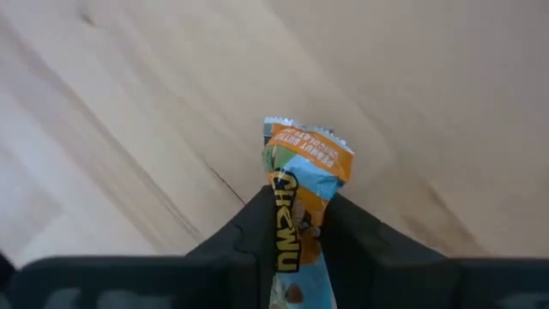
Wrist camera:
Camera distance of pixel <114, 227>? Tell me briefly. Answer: It's roughly 131 mm from the lens.
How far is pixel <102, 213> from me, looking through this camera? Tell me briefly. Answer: Close to 131 mm.
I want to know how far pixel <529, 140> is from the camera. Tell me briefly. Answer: That's 103 mm.
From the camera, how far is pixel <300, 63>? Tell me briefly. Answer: Maybe 115 mm.
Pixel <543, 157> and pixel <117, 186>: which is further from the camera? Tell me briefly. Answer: Probably pixel <117, 186>.
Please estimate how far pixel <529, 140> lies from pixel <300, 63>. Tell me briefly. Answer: approx 92 mm
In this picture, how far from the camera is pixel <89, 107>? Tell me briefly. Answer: Close to 130 mm.
